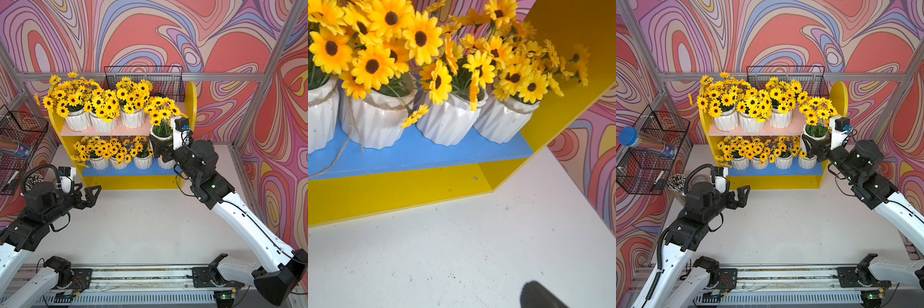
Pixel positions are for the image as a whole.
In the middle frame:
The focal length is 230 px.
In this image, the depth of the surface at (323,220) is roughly 31.7 centimetres.
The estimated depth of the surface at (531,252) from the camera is 52.2 centimetres.
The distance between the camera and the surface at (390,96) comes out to 24.3 centimetres.
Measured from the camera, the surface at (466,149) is 38.7 centimetres away.
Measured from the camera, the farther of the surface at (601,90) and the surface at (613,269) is the surface at (613,269).
